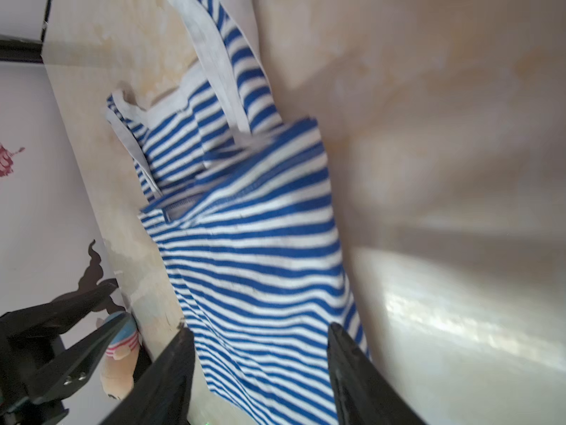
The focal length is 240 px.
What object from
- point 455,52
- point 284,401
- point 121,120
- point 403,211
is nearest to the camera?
point 455,52

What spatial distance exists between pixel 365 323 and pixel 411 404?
4.2 cm

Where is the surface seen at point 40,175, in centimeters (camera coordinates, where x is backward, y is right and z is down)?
(-47.6, -54.2, -7.8)

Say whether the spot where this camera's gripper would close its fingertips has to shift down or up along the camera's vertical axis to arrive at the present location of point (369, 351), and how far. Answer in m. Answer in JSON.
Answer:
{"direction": "down", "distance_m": 0.023}

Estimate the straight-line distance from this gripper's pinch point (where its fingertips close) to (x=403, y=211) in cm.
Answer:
7.7

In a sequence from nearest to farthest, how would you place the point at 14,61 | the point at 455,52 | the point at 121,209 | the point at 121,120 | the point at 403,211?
the point at 455,52
the point at 403,211
the point at 121,120
the point at 121,209
the point at 14,61

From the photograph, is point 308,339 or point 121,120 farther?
point 121,120

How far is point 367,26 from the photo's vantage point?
0.09 m

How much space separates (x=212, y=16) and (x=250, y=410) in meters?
0.30

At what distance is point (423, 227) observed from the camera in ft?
0.33

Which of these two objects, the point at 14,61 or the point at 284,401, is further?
the point at 14,61

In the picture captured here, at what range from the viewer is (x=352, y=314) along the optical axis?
124mm

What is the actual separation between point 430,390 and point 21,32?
76.4 cm

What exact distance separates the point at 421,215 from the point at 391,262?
0.081 feet

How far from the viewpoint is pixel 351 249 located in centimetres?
12.5

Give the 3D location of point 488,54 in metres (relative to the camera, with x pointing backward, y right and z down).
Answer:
(-0.075, 0.061, -0.044)

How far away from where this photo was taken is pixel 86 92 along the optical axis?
1.017ft

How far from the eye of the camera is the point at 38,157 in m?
0.47

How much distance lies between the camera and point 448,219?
95 mm

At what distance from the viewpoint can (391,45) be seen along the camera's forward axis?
88 millimetres

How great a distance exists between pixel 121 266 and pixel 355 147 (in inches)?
21.23

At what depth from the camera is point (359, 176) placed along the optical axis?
110 mm

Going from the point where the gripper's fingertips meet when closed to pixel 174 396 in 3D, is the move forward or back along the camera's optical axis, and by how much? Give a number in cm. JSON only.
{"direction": "back", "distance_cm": 2.2}

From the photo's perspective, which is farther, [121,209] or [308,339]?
[121,209]

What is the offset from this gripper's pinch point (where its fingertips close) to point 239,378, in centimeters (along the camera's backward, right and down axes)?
(-13.6, -3.2, 10.2)

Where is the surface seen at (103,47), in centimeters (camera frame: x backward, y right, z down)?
(-23.2, -19.5, -16.7)

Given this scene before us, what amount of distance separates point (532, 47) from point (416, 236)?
0.206ft
